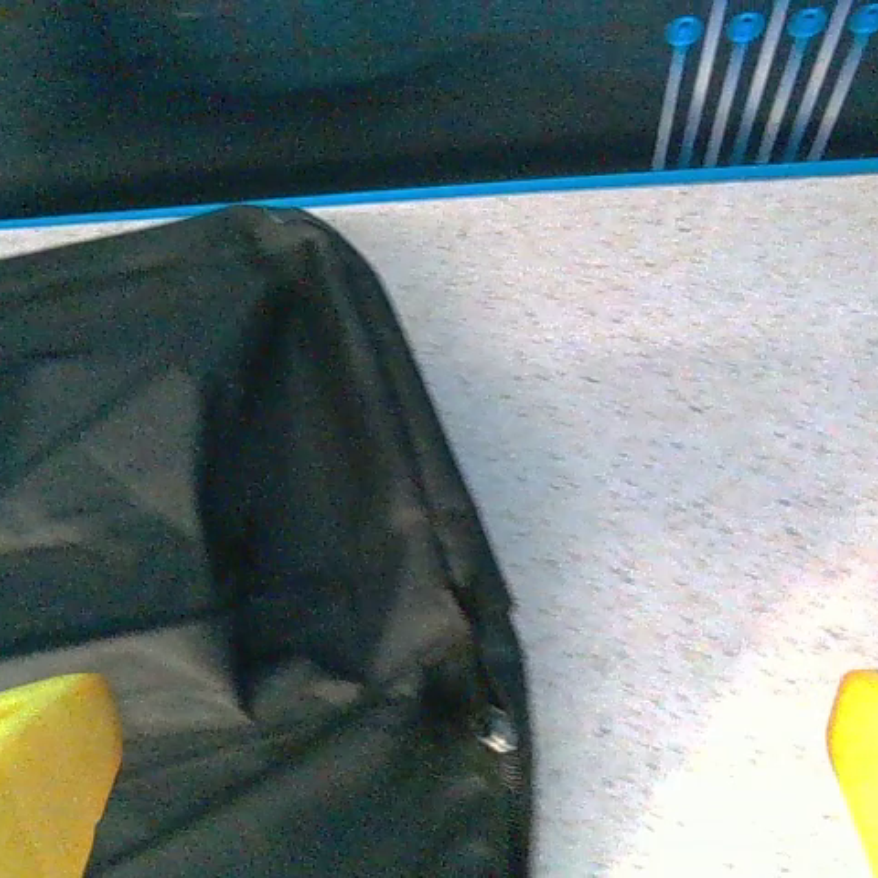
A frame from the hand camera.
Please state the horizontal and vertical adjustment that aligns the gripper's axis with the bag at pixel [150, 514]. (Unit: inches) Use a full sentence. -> The in-plane displacement from the gripper axis to the bag at pixel [150, 514] amounts to 4.5 in left and 2.5 in down.
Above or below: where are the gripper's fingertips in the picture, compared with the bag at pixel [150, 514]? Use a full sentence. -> In the picture, the gripper's fingertips are below the bag at pixel [150, 514].
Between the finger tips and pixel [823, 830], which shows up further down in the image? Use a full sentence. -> In the image, pixel [823, 830] appears further down.
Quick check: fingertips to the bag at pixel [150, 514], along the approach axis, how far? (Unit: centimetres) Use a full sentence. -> In the pointing direction, the distance still to close between the jaws and the bag at pixel [150, 514] is 15.0 cm.
